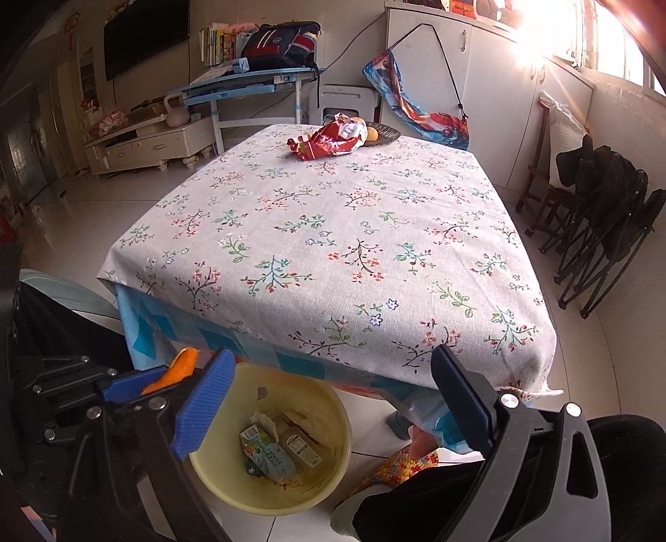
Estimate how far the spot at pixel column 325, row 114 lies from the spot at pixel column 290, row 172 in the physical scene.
In the real scene, the spot at pixel column 290, row 172 and the spot at pixel column 325, row 114 are separated by 1102 millimeters, point to point.
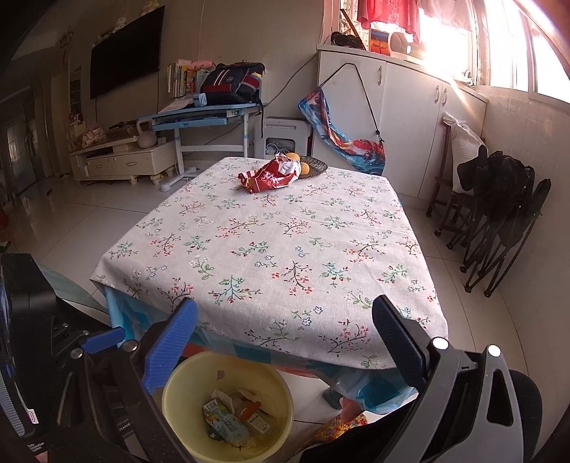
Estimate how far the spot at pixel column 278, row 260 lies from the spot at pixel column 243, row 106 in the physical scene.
In the real scene, the spot at pixel column 243, row 106 and the spot at pixel column 278, row 260 are separated by 1067 millimeters, point to point.
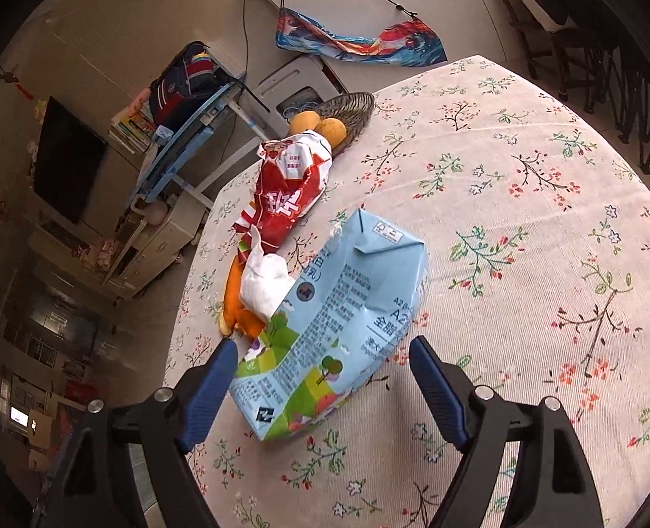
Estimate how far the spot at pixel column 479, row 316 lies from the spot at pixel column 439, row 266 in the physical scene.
In the real scene, the spot at pixel column 439, row 266 and the spot at pixel column 479, row 316 are separated by 40 millimeters, point to point.
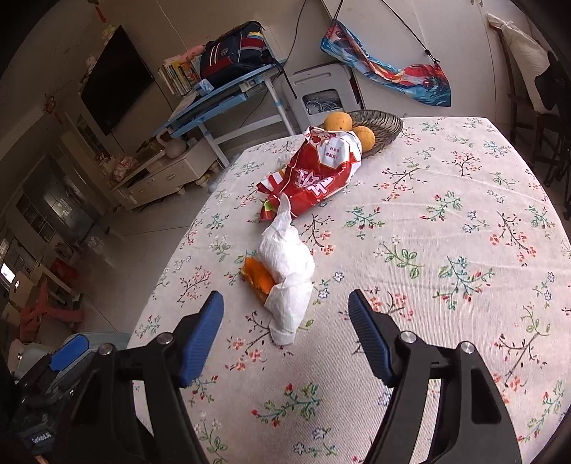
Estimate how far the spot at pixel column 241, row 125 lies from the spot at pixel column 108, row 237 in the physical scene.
In the real scene, the spot at pixel column 108, row 237 and the spot at pixel column 241, row 125 are separated by 2521 millimeters, point to point.
